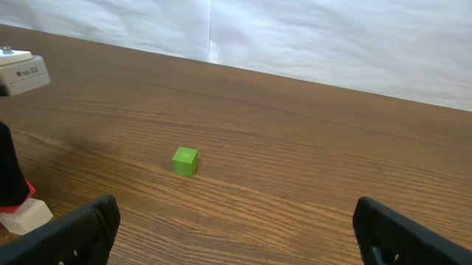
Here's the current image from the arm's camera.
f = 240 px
1. If one person said the green cube located at (186, 157) is left of the white cube located at (32, 216) and another said the white cube located at (32, 216) is left of the green cube located at (186, 157), which claim would be wrong, the first claim or the second claim?
the first claim
2. Does moving the white cube located at (32, 216) to the image centre require increasing its x-coordinate?
yes
3. Gripper yanks the green cube located at (186, 157) sideways, camera view: which way does it go, right or left?
right
4. If this photo were flipped upside down, would the green cube located at (186, 157) appear above the white cube located at (32, 216)?
no
